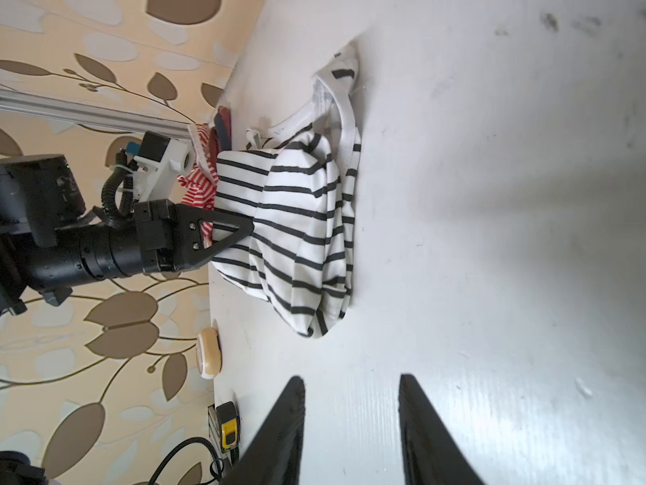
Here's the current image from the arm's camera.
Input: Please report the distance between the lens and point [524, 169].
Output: It's roughly 10.8 centimeters from the lens.
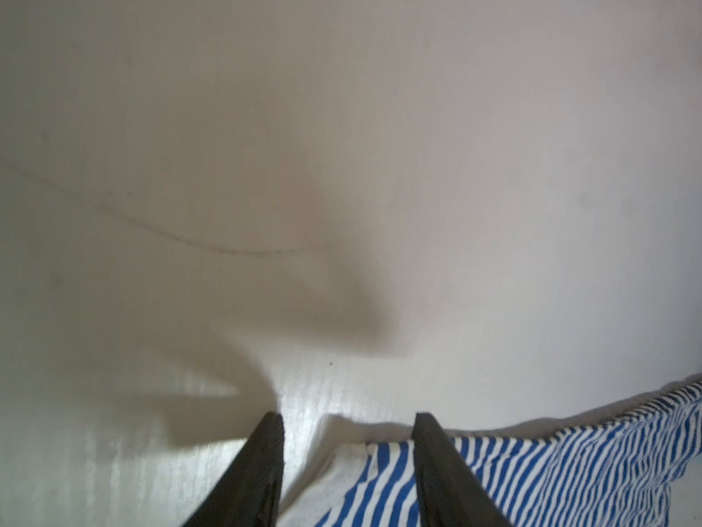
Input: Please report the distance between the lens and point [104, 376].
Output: It's roughly 7.6 centimeters from the lens.
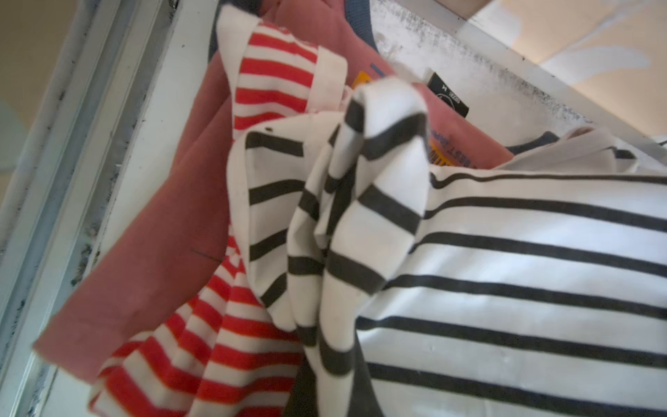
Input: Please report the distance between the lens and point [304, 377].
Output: It's roughly 6.8 centimeters from the lens.
